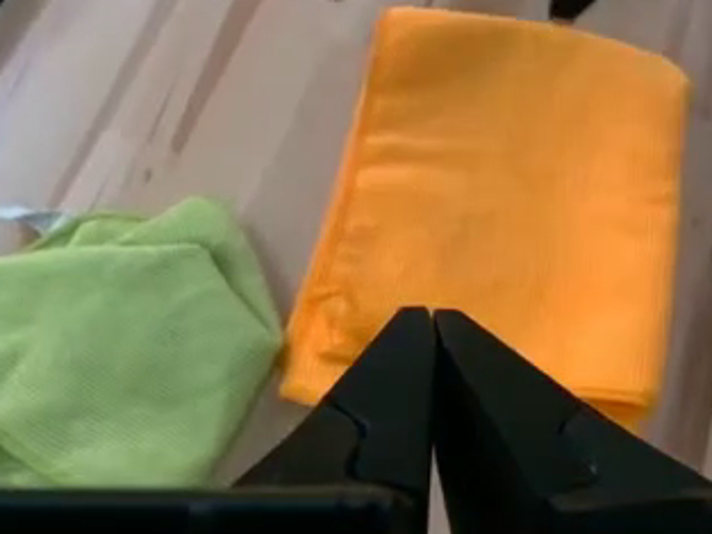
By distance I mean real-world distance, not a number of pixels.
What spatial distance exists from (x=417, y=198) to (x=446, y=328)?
23.4cm

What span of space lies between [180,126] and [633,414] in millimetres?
250

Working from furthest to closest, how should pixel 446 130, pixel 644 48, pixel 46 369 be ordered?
1. pixel 644 48
2. pixel 446 130
3. pixel 46 369

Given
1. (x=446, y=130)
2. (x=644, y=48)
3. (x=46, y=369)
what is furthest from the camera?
(x=644, y=48)

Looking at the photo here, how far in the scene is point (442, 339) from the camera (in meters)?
0.093

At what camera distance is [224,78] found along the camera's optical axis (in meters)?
0.379

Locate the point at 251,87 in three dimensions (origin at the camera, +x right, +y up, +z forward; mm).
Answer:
(-54, 93, 376)

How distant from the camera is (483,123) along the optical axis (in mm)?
334

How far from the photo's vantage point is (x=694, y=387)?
30.8 centimetres

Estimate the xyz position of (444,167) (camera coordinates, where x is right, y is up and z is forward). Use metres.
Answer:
(0.040, 0.045, 0.330)

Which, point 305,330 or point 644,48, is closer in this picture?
point 305,330

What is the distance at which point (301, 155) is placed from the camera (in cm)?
35.9

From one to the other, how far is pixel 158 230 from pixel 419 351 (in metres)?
0.260

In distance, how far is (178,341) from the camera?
304 mm

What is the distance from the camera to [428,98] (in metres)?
0.334

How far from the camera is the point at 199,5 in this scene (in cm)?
39.7

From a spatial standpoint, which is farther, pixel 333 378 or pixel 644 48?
pixel 644 48

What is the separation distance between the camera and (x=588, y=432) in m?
0.068

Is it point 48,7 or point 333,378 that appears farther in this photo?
point 48,7

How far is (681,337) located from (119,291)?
240mm

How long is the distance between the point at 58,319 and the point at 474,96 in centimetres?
20.5

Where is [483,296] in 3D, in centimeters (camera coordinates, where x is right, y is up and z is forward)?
(5.4, -1.2, 31.3)

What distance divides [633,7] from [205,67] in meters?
0.229
